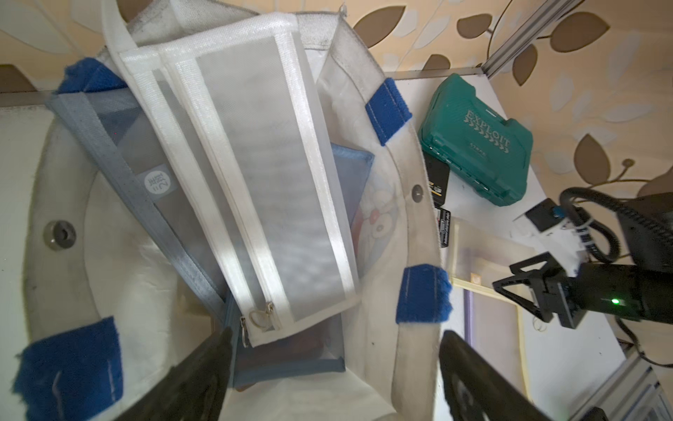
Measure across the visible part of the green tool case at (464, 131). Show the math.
Real size ≈ 24.3 cm
Edge pixels: (430, 104), (526, 180)
Size in the image = √((526 − 430)² + (180 − 104)²) = 122 px
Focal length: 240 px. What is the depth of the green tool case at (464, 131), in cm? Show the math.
Depth = focal length × real size ÷ size in the image = 240 × 24.3 ÷ 122 = 47.8 cm
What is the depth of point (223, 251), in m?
0.182
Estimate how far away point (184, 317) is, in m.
0.206
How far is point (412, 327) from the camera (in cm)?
15.7
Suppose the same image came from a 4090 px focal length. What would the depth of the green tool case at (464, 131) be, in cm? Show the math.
Depth = focal length × real size ÷ size in the image = 4090 × 24.3 ÷ 122 = 814.6 cm
